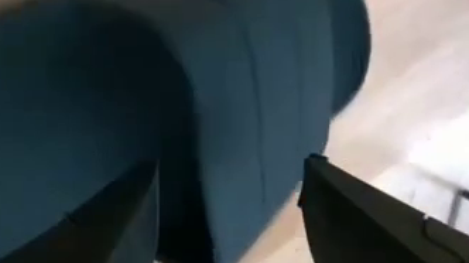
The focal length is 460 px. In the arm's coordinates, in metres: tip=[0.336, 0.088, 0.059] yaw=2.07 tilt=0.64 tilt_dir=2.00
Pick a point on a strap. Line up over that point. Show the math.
Strap: at (253, 82)
Going straight down, the gripper lands at: (181, 146)
Error right in the picture ~ 0.026 m
Error up in the picture ~ 0.012 m
Picture right, in the arm's axes = (cos(yaw), sin(yaw)) = (cos(2.07), sin(2.07)) = (-0.479, 0.878)
Picture up, in the arm's axes = (-sin(yaw), cos(yaw)) = (-0.878, -0.479)
Move = error right * picture right + error up * picture up = 0.026 * (-0.479, 0.878) + 0.012 * (-0.878, -0.479) = (-0.023, 0.017) m
New position = tip + move = (0.336, 0.088) + (-0.023, 0.017) = (0.313, 0.105) m
Length of the move = sqrt((-0.023)**2 + 0.017**2) = 0.029 m
Lined up to begin with (within 0.02 m)? 0.029 >= 0.02, so no
